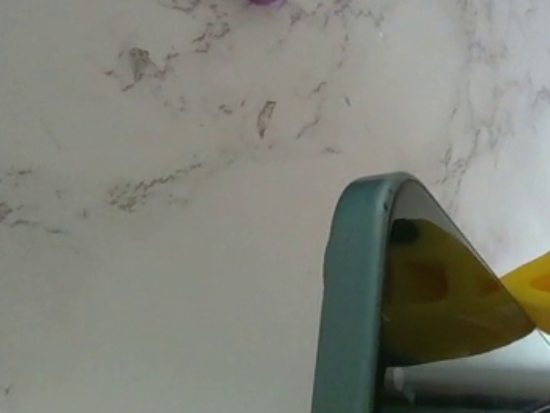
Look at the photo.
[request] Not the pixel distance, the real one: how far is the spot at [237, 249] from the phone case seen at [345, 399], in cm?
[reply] 11.5 cm
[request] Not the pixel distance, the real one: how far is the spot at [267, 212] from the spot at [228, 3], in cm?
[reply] 6.0 cm
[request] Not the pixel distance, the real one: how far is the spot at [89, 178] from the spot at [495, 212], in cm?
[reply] 24.8 cm
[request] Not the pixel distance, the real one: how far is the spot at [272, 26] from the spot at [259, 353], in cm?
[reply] 10.1 cm
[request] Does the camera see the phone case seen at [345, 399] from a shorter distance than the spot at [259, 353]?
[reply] Yep
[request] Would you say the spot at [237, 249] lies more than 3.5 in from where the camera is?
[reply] Yep
